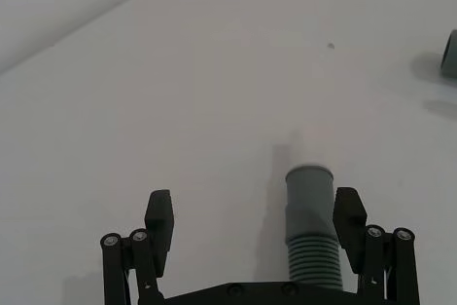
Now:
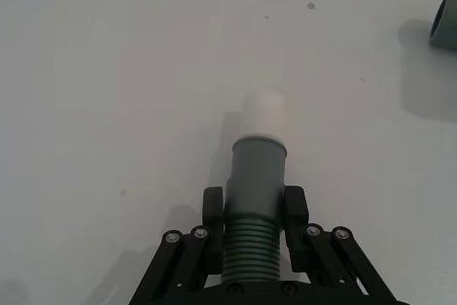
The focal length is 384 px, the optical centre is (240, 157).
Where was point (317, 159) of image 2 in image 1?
[341, 179]
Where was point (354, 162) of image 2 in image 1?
[374, 180]
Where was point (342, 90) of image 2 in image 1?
[362, 118]
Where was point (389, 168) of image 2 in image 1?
[406, 185]
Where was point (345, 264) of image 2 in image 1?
on the gripper
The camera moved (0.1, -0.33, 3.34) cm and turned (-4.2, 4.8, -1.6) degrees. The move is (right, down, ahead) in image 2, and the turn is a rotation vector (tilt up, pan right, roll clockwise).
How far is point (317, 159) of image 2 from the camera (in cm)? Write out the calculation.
Match in image 1: (341, 179)
Lens distortion: small
Without the rotation = (341, 179) rotated by (4.2, -4.8, 1.6) degrees = (307, 153)
Parallax in x = 307 - 317 = -10 px
Pixels from centre = 307 - 240 = 67 px
Depth = (focal length * move right - pixels from centre * move ahead) / parallax = (384 * 0.1 - 67 * 3.34) / (-10) = (38.4 - 223.78) / (-10) = -185.38 / (-10) = 18.5 cm
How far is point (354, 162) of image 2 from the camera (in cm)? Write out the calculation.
Match in image 1: (374, 180)
Lens distortion: small
Without the rotation = (374, 180) rotated by (4.2, -4.8, 1.6) degrees = (338, 155)
Parallax in x = 338 - 354 = -16 px
Pixels from centre = 338 - 240 = 98 px
Depth = (focal length * move right - pixels from centre * move ahead) / parallax = (384 * 0.1 - 98 * 3.34) / (-16) = (38.4 - 327.32) / (-16) = -288.92 / (-16) = 18.1 cm
